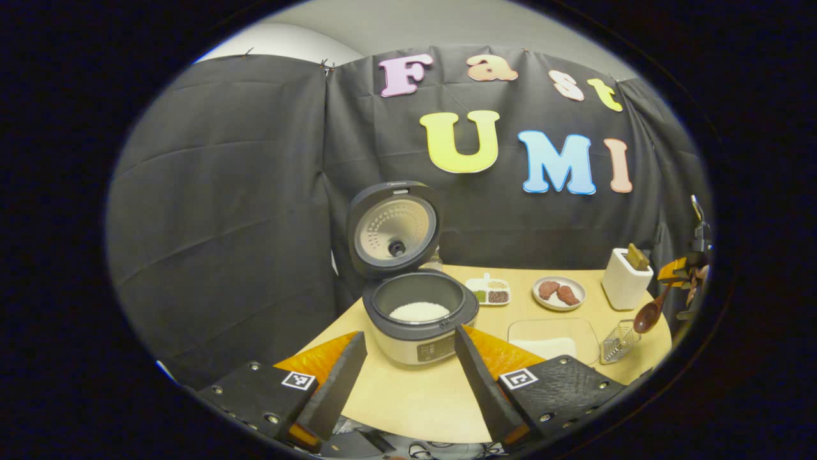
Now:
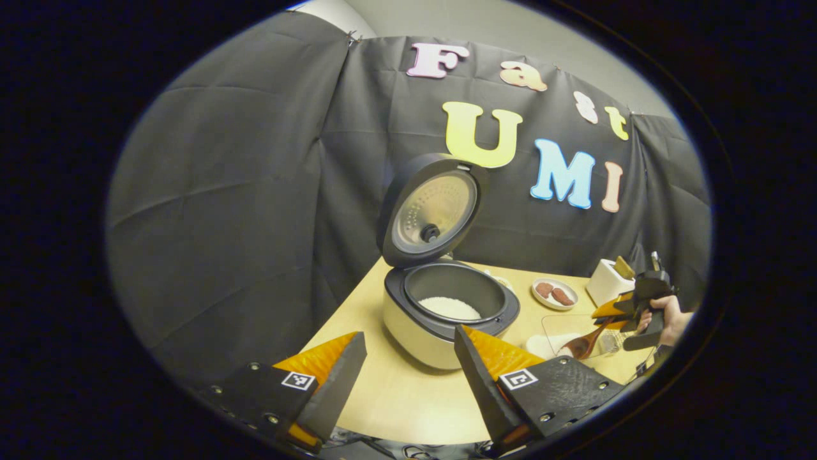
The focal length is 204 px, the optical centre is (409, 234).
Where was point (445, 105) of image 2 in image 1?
[422, 119]
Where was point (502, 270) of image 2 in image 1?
[504, 271]
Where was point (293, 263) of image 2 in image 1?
[316, 280]
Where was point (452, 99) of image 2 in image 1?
[427, 112]
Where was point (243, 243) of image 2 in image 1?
[270, 267]
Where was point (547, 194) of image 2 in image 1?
[543, 186]
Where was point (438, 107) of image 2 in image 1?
[416, 122]
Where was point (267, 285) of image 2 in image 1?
[295, 299]
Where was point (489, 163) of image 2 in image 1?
[474, 167]
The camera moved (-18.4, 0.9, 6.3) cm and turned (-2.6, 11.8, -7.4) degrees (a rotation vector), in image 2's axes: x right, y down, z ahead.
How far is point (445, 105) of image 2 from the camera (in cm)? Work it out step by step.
Match in image 1: (422, 119)
Lens distortion: too large to triangulate
Estimated depth: about 71.0 cm
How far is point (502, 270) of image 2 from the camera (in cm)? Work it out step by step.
Match in image 1: (504, 271)
Lens distortion: too large to triangulate
Estimated depth: about 80.3 cm
